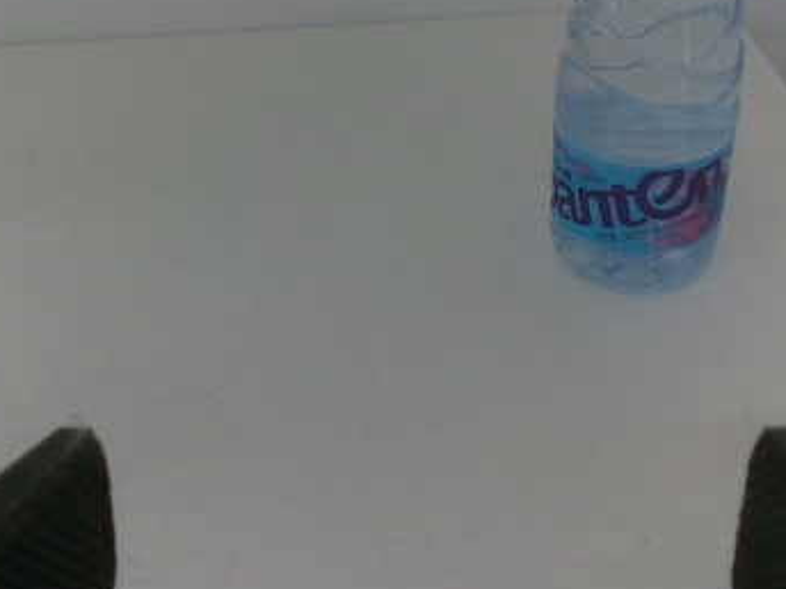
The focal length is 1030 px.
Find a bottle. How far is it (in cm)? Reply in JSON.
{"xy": [647, 106], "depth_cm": 36.4}
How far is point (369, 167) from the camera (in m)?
0.496
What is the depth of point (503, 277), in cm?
42.0
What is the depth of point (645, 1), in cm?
35.2
